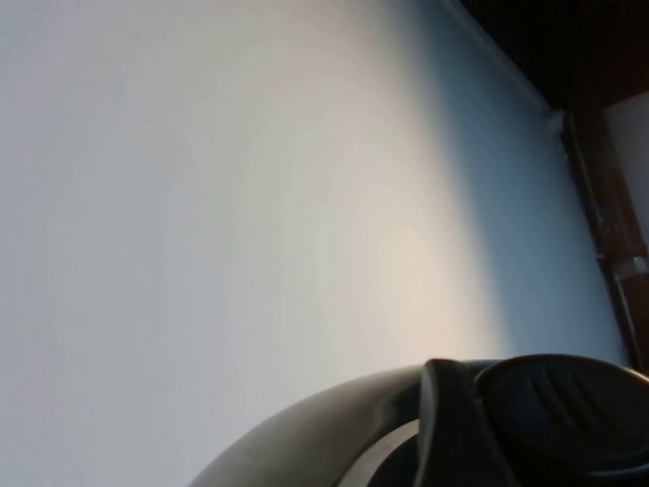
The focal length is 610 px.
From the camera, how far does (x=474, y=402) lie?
0.307ft

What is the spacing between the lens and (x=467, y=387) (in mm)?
98

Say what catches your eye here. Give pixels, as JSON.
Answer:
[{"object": "steel dome", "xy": [335, 426]}]

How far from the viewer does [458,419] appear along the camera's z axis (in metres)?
0.088

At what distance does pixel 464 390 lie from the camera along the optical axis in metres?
0.097

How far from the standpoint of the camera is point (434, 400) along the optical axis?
0.096 m

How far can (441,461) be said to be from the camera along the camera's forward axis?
0.079 meters

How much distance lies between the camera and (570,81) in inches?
60.84

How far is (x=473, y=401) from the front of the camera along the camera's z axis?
9.4 centimetres
